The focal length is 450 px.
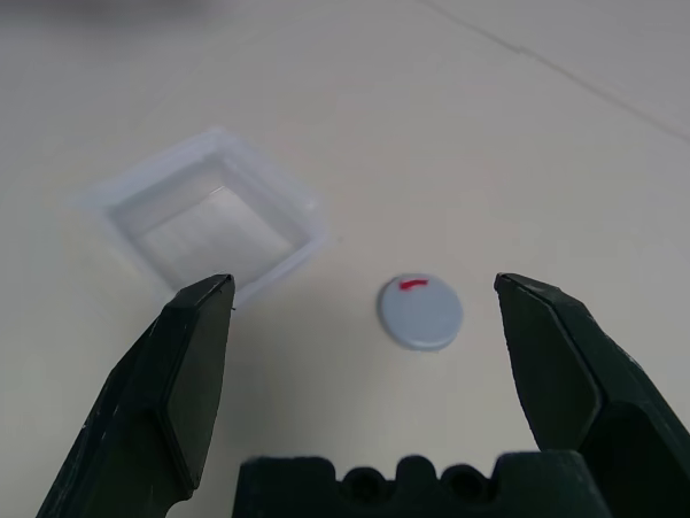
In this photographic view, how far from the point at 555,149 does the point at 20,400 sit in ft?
1.358

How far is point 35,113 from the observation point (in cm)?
36.5

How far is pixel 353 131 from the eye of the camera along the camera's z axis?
0.378m

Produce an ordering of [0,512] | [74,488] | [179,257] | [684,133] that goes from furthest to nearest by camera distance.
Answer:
[684,133] → [179,257] → [0,512] → [74,488]

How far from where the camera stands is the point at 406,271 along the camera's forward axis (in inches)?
11.84

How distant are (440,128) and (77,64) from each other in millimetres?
334

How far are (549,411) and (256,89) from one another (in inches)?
14.99

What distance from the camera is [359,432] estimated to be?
239mm

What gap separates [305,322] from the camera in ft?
0.898

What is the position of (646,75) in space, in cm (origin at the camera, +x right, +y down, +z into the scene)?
(30.2, -18.4, 46.4)

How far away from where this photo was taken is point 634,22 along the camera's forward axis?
0.530m

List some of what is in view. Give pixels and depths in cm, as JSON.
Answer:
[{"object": "box", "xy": [203, 218], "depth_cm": 31.2}]

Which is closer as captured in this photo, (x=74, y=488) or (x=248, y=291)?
(x=74, y=488)

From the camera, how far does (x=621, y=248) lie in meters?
0.327

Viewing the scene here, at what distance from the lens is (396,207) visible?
1.091ft

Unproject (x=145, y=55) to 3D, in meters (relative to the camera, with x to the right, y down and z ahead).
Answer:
(-0.190, -0.193, 0.423)

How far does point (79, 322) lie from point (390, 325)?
184 millimetres

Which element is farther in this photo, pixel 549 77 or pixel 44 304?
pixel 549 77
